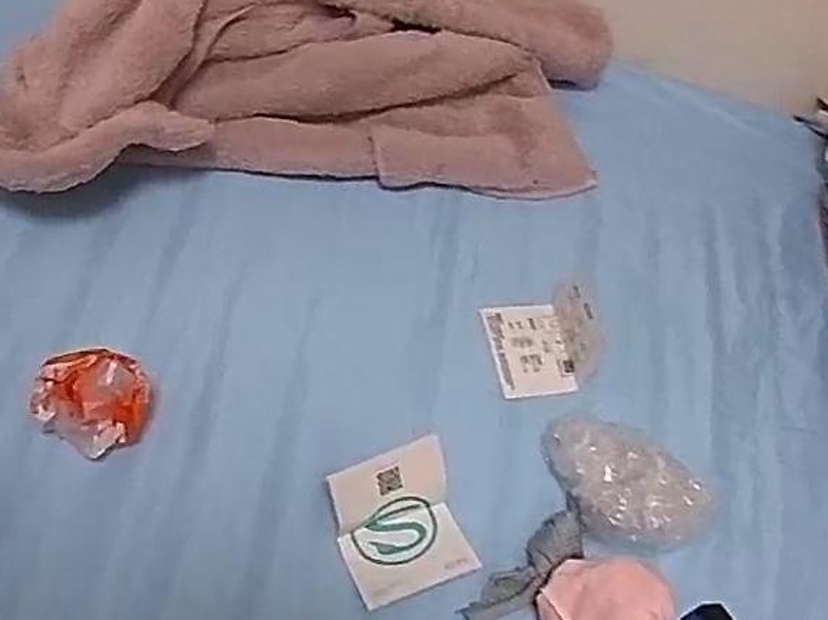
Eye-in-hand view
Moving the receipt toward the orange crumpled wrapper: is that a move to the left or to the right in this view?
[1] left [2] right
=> 1
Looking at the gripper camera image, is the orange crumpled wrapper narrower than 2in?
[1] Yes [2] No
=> 2
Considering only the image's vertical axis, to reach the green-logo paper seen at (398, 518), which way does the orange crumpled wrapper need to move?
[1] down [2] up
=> 1
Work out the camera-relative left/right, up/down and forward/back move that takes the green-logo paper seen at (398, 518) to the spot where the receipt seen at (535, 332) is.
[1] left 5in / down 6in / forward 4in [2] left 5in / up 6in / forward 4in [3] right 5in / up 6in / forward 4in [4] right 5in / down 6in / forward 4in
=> 3
